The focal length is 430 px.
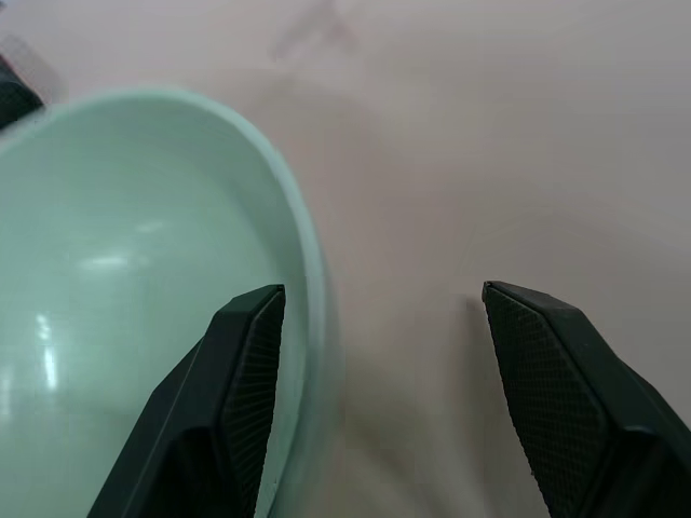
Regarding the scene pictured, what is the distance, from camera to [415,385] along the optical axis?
0.362 feet

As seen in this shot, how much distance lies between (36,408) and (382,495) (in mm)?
124

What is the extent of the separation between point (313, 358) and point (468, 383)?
39 mm

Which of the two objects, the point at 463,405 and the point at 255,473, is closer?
the point at 255,473

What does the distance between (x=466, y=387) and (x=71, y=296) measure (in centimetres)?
14.3

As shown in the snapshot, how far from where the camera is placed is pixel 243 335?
0.073m

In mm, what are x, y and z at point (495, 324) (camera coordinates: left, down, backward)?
(-35, 15, -102)

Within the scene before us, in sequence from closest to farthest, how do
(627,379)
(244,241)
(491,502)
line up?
(627,379) < (491,502) < (244,241)

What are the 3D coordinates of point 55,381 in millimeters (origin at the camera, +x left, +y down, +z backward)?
(104, 43, -149)

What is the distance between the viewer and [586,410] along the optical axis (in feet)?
0.203

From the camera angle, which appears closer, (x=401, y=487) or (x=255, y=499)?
(x=255, y=499)

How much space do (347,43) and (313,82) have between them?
0.97 inches

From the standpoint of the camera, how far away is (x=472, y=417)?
10.2cm

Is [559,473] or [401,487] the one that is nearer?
[559,473]

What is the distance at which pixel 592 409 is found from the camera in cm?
6.1

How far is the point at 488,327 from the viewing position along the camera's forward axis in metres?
0.110

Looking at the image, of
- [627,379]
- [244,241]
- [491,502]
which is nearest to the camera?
[627,379]

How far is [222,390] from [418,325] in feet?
0.216

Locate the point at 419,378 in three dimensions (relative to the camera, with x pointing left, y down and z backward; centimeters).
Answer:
(-1.9, 3.1, -11.1)

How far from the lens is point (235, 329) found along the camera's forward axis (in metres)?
0.074

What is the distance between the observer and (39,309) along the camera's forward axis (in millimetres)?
154

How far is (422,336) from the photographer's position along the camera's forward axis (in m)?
0.116
